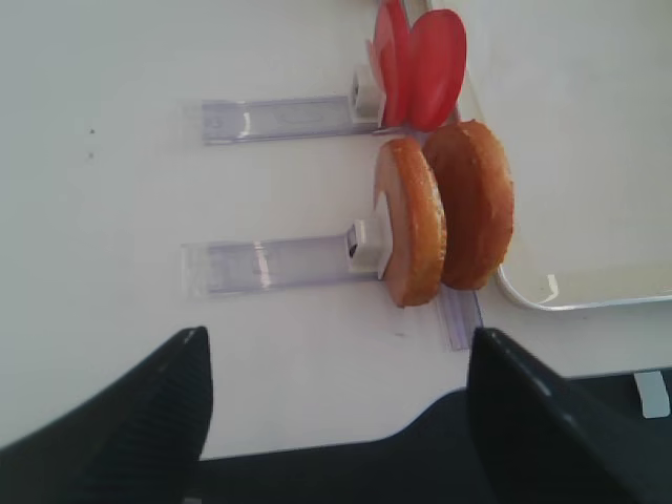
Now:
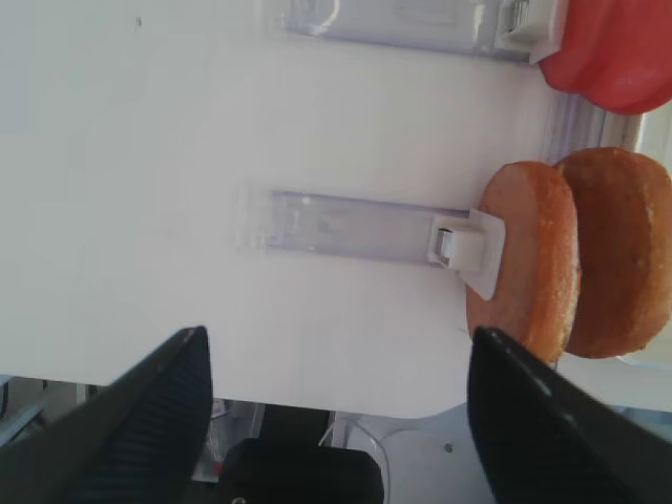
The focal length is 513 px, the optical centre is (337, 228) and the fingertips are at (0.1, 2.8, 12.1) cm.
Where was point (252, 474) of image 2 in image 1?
out of view
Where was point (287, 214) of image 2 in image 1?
[223, 264]
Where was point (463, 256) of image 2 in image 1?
[367, 236]
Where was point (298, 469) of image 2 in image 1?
out of view
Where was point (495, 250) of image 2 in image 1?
[386, 217]
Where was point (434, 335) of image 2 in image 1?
[375, 344]
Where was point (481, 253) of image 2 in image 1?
[379, 228]
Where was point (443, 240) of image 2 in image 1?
[350, 236]
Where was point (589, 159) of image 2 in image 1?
[433, 138]
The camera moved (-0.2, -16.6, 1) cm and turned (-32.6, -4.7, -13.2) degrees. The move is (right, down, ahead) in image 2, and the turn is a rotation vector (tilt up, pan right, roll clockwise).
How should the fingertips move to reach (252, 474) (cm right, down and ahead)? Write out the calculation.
In image 1: out of view, so can't triangulate
Depth by eye ≈ 30.0 cm
Right of the camera ≈ -4.9 cm
Down from the camera ≈ 14.2 cm
Offset = (right, down, depth) − fingertips = (-4.9, 14.2, 30.0) − (0.1, 2.8, 12.1) = (-5.0, 11.4, 17.9) cm
Between the fingers? no
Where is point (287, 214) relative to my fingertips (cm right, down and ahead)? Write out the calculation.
In image 1: (223, 264)
Lens distortion: small
Without the rotation = (223, 264) rotated by (32.6, 4.7, 13.2) degrees = (285, -75)
Parallax in y = -75 − 214 = -289 px
Pixels from centre = -75 − 228 = -303 px
Depth = (focal length × move down − pixels from centre × move ahead) / parallax = (513 × (-16.6) − (-303) × 1) / (-289) = (-8515.8 − (-303)) / (-289) = -8212.8 / (-289) = 28.4 cm
Right of the camera = (x − centre x) × depth / focal length = (287 − 337) × 28.4 / 513 = -2.8 cm
Down from the camera = (y − centre y) × depth / focal length = (214 − 228) × 28.4 / 513 = -0.8 cm
Offset = (right, down, depth) − fingertips = (-2.8, -0.8, 28.4) − (0.1, 2.8, 12.1) = (-2.9, -3.6, 16.3) cm
Between the fingers? no
